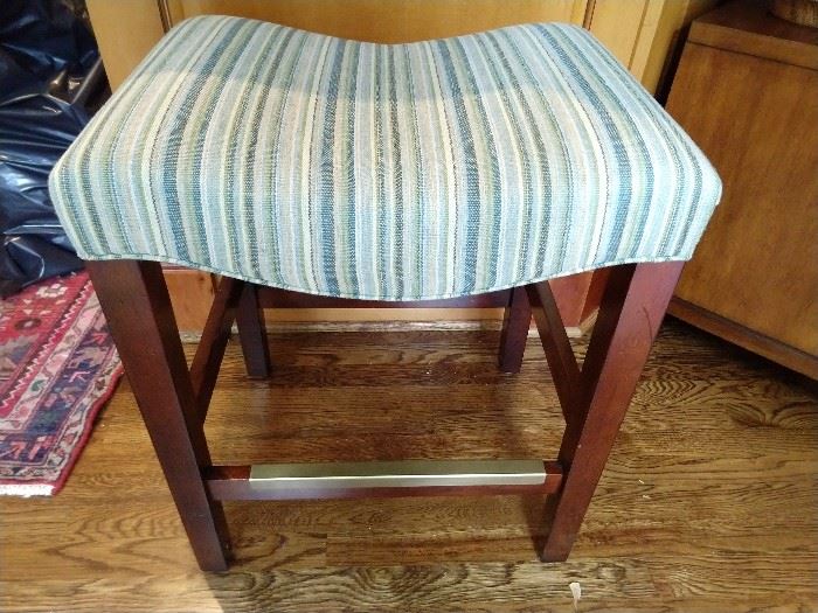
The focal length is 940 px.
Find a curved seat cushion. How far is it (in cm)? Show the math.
Location: (382, 161)
Opposite edges: (64, 157), (709, 166)
Size in pixels = sqrt((709 - 64)^2 + (166 - 157)^2) = 645 px
Physical size ≈ 50.6 cm
Distance = focal length * physical size / size in pixels = 940 * 50.6 / 645 = 73.7 cm
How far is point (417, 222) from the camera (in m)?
0.712
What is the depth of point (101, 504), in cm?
108.2
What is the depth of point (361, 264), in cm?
72.9
